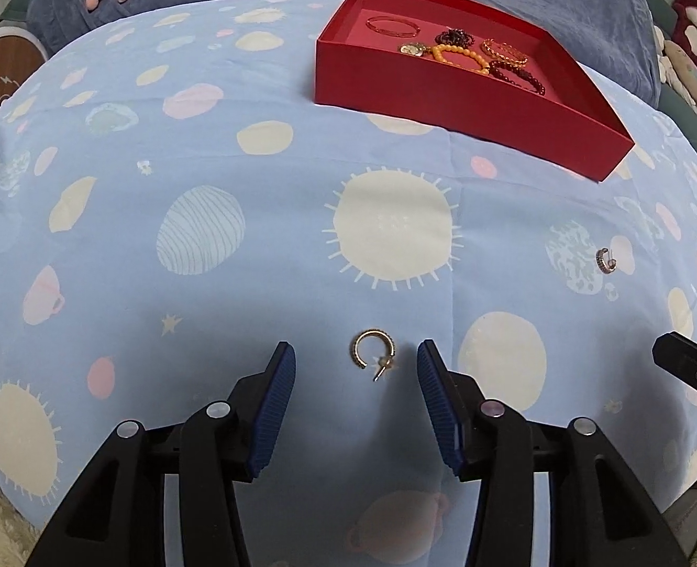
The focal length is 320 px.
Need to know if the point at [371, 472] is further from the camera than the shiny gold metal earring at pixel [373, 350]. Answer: No.
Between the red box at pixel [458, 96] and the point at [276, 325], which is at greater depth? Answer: The red box at pixel [458, 96].
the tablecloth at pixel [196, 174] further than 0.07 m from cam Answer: Yes.
